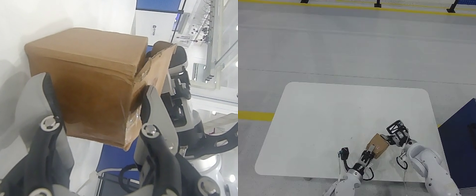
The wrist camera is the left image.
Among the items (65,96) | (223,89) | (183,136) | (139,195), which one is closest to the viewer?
(139,195)

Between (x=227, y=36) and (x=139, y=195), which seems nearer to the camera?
(x=139, y=195)

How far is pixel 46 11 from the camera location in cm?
12.9

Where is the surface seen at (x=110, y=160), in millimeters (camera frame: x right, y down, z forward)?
(-30, 208, 576)

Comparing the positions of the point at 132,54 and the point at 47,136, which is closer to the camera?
the point at 47,136

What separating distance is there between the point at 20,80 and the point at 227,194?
0.32 metres

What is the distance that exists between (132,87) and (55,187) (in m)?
0.07

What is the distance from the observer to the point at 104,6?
27.2 centimetres

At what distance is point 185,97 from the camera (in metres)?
0.22

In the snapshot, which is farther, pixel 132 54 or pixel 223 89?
pixel 223 89

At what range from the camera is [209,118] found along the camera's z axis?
656.4 cm

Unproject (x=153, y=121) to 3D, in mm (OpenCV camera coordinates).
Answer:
(20, 13, 101)

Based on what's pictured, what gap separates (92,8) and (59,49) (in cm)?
14.5

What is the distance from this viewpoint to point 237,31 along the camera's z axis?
5578mm

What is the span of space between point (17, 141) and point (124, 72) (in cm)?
9.9

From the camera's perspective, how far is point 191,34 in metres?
6.43

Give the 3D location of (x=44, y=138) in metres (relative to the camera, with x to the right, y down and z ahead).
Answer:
(-0.035, 0.019, 0.079)

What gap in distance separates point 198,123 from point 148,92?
150 millimetres

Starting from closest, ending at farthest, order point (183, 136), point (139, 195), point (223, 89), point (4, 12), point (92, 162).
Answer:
1. point (139, 195)
2. point (4, 12)
3. point (183, 136)
4. point (92, 162)
5. point (223, 89)

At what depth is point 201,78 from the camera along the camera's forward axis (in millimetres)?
6680

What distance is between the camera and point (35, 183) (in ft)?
0.21

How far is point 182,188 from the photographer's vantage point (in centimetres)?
7.6
